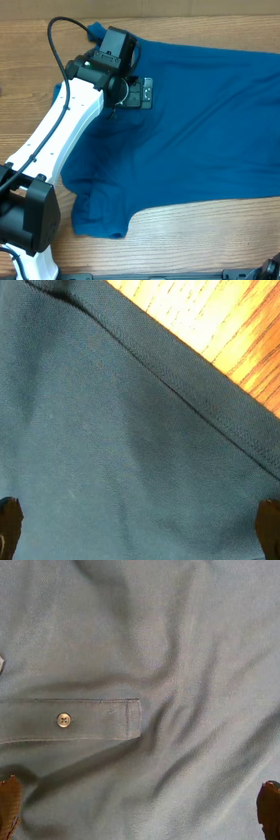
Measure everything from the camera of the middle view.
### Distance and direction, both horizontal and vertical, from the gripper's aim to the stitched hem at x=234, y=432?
Right 56 mm; up 3 mm

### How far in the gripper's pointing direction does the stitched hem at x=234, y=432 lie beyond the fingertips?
Around 59 mm

